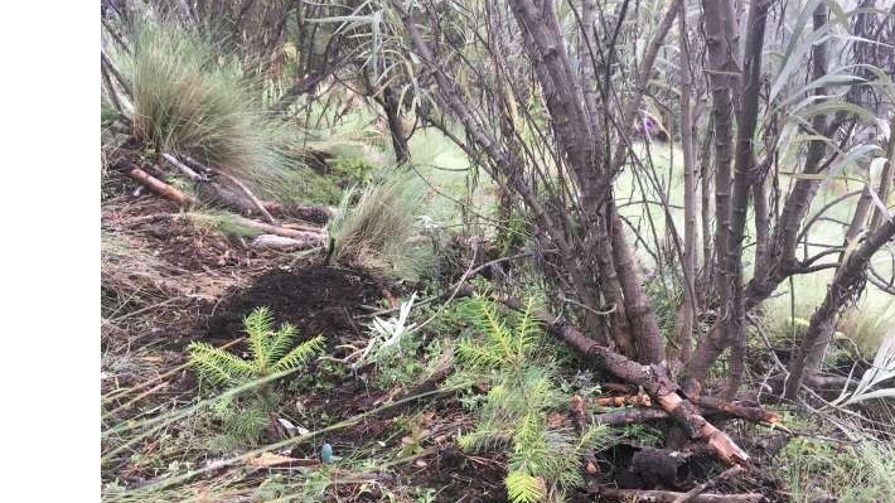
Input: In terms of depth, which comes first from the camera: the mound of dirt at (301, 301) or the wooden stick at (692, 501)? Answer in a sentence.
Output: Weighing the mound of dirt at (301, 301) against the wooden stick at (692, 501) for camera distance, the nearer is the wooden stick.
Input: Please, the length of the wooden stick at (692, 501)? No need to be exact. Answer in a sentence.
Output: Taking its longest dimension, the wooden stick at (692, 501) measures about 0.4 m.
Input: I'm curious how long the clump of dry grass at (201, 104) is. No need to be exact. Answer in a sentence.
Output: Judging from the image, the clump of dry grass at (201, 104) is about 0.8 m long.
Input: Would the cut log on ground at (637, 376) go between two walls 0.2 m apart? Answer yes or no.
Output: yes
